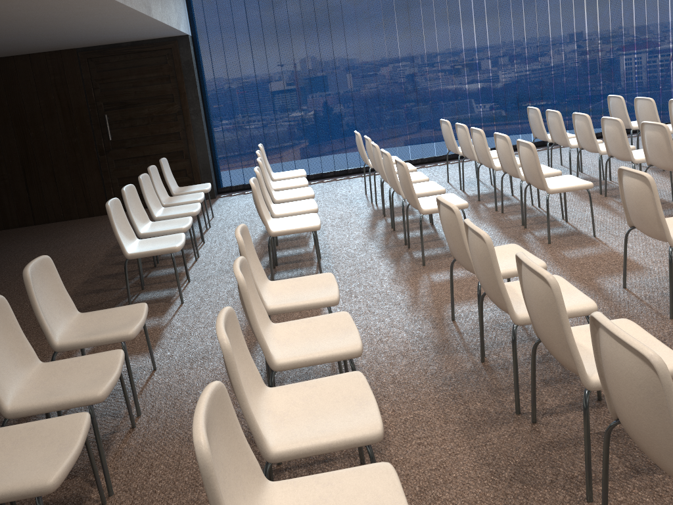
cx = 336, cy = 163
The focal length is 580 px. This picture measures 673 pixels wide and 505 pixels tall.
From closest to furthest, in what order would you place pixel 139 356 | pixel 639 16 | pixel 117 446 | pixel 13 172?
1. pixel 117 446
2. pixel 139 356
3. pixel 13 172
4. pixel 639 16

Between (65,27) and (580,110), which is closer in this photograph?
(65,27)

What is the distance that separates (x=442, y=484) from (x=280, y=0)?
24.3ft

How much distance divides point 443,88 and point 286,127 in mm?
2568

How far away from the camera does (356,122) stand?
29.6ft

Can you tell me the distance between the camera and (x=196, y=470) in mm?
2677

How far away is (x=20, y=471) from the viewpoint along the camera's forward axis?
2.09m

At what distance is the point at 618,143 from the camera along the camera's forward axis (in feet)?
18.9

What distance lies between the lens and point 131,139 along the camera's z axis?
8532 millimetres

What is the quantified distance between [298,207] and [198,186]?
224cm

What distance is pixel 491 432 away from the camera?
2.67 metres

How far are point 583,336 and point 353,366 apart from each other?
1.02 m

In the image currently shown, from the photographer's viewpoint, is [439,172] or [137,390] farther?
[439,172]

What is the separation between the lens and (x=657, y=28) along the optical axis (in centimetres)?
939

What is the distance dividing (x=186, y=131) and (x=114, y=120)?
1049 millimetres

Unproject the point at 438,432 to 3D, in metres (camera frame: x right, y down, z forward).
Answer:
(0.48, 1.27, 2.72)

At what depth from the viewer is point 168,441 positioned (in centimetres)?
292

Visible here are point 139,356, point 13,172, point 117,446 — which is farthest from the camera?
point 13,172

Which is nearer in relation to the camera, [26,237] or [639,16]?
[26,237]

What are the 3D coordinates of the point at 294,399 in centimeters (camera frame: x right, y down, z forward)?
(-17, 95, 233)

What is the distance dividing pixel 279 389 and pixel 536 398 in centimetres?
136

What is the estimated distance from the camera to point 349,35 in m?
8.83

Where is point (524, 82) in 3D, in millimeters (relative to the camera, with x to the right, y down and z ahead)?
(3032, -1303, 9274)
